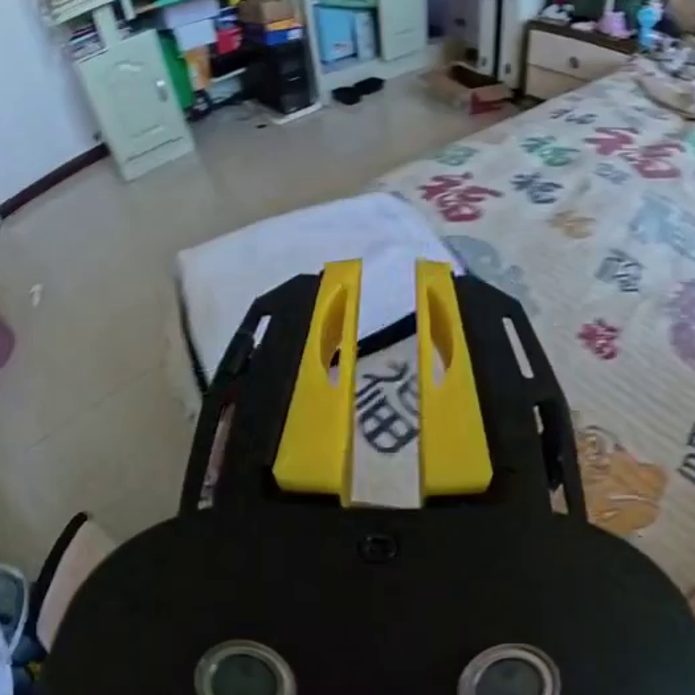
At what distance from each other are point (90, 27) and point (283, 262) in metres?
1.652

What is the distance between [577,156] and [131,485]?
1.054 meters

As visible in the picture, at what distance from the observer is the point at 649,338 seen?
283 mm

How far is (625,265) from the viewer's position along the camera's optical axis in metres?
0.330

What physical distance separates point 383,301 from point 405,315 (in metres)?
0.023

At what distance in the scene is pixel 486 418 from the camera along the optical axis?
73mm

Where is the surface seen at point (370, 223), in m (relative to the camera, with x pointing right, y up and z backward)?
(0.022, 0.126, -0.364)

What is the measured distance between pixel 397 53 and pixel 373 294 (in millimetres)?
1967

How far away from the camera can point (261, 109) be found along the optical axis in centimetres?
159.8

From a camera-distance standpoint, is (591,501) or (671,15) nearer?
(591,501)

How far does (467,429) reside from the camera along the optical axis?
72mm

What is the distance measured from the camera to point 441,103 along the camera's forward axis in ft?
4.705

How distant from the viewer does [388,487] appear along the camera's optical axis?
26.1 cm

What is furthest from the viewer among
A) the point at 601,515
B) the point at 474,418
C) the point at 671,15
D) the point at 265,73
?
the point at 265,73

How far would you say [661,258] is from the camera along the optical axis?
1.065ft

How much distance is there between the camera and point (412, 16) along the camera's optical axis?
55.42 inches

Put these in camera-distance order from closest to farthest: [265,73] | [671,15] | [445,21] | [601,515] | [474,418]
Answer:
[474,418]
[601,515]
[671,15]
[265,73]
[445,21]

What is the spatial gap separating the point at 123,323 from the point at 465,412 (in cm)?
110.0

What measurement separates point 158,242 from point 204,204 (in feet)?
0.731

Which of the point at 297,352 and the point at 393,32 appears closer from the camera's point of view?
the point at 297,352

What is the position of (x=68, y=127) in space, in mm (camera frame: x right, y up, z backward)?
(-1548, 1035, -1427)

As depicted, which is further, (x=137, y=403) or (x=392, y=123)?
(x=392, y=123)

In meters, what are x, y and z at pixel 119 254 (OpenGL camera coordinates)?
(-0.796, 0.274, -1.132)
